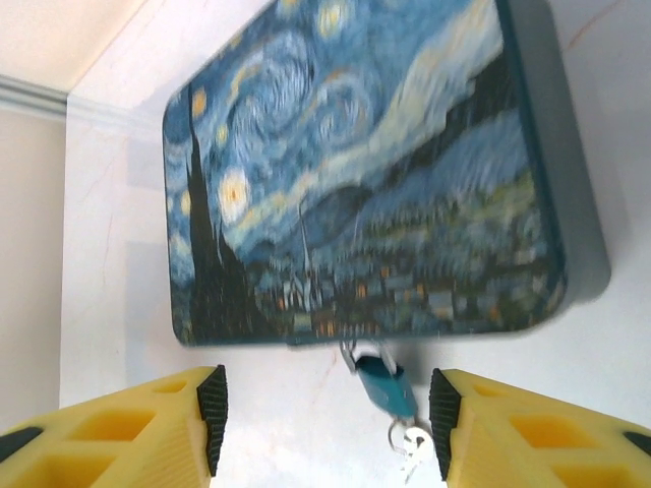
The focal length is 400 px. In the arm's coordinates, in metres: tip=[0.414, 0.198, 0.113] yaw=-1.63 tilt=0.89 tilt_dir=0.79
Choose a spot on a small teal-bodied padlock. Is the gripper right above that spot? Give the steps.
Small teal-bodied padlock: pixel (388, 386)
Spot straight below the gripper: (487, 339)
Error right in the image ≈ -0.033 m
Error up in the image ≈ -0.021 m
Image right, in the arm's axes = (cos(yaw), sin(yaw)) = (cos(-1.63), sin(-1.63)) = (-0.059, -0.998)
Image up, in the arm's axes = (-sin(yaw), cos(yaw)) = (0.998, -0.059)
Move = error right × image right + error up × image up = -0.033 × (-0.059, -0.998) + (-0.021) × (0.998, -0.059) = (-0.019, 0.034) m
New position = tip + move = (0.414, 0.198) + (-0.019, 0.034) = (0.395, 0.232) m
Length of the move = √((-0.019)² + 0.034²) = 0.039 m
Lined up (within 0.02 m)? 0.039 ≥ 0.02, so no
